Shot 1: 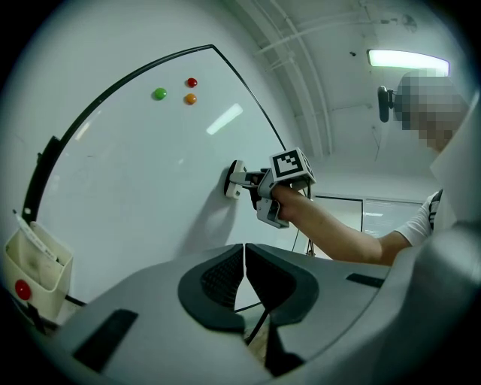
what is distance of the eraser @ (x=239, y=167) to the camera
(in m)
about 0.313 meters
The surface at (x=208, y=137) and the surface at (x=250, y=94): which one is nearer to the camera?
the surface at (x=208, y=137)
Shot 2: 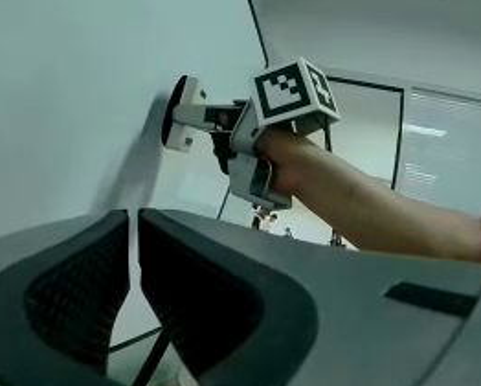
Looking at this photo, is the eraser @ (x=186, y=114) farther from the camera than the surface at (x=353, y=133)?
nope
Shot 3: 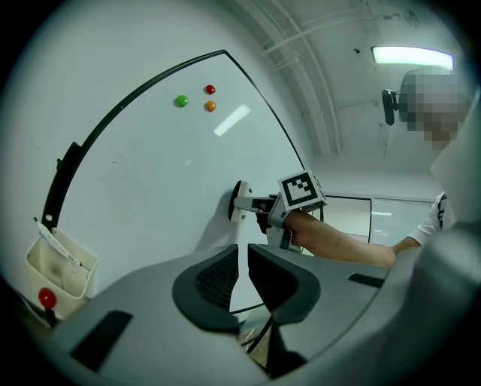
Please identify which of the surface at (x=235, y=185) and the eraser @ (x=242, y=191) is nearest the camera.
the eraser @ (x=242, y=191)
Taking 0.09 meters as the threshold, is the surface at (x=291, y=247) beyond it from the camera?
yep
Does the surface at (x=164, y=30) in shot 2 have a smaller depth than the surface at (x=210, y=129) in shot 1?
nope
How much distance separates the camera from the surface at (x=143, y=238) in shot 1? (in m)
about 0.187 meters
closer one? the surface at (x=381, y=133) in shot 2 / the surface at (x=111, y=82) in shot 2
the surface at (x=111, y=82) in shot 2
